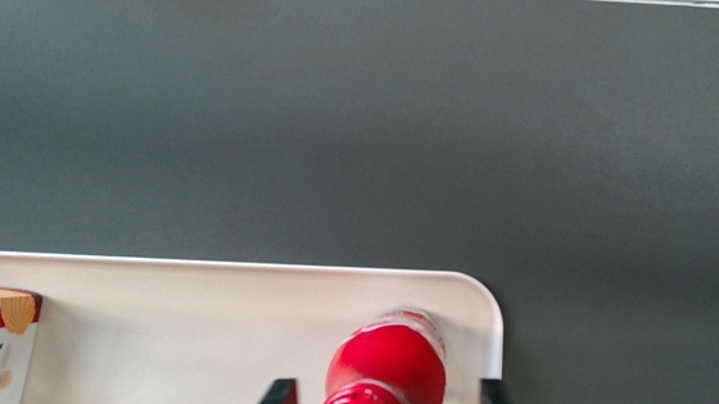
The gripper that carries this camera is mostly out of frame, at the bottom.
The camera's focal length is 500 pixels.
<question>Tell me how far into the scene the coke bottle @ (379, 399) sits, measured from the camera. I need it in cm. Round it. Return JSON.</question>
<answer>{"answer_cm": 14}</answer>
